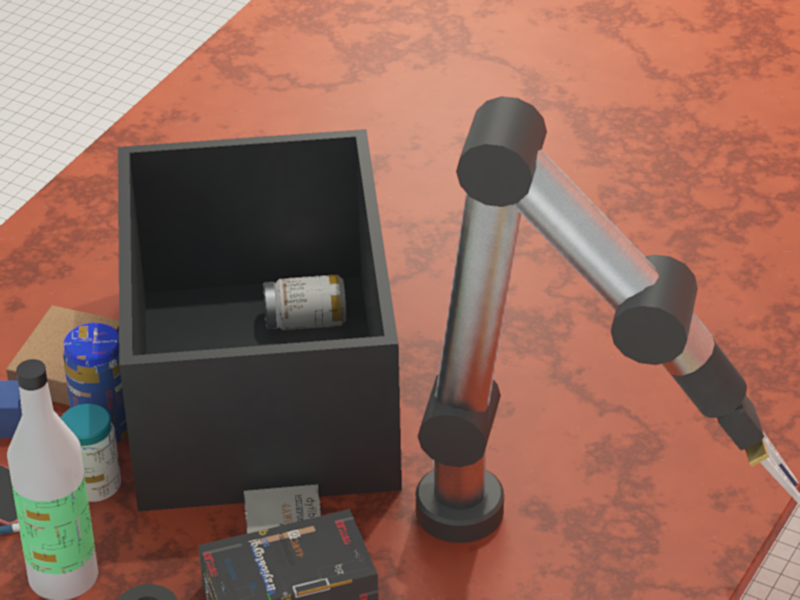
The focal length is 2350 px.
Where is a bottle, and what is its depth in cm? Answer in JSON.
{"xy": [50, 494], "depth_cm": 245.2}
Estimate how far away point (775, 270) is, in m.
2.966
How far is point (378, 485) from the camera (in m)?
2.665
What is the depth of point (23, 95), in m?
4.792
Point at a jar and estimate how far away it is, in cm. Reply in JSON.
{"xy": [305, 303], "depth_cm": 284.9}
